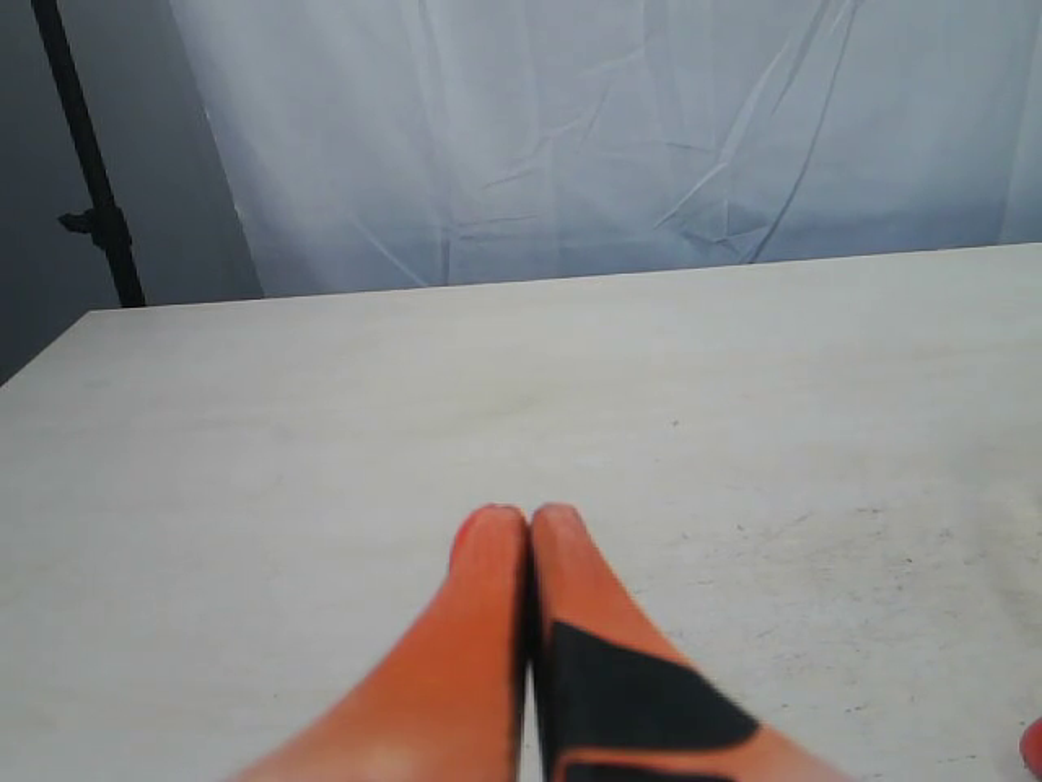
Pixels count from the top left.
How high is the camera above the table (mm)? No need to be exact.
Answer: 270 millimeters
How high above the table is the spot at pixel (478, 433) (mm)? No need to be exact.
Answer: 0 millimeters
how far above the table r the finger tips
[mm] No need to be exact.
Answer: 184 millimeters
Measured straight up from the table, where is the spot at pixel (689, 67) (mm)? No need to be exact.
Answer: 144 millimeters
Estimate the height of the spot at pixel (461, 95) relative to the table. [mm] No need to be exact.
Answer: 137 millimeters
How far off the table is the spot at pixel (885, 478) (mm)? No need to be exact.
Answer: 0 millimeters
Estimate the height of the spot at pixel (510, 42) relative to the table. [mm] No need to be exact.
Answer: 173 millimeters
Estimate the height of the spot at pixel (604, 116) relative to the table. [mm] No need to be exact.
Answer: 112 millimeters
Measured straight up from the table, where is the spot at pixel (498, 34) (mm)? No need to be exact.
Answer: 180 millimeters
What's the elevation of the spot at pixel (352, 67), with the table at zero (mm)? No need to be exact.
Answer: 165 millimeters
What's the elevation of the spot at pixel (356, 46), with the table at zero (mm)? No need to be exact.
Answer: 179 millimeters
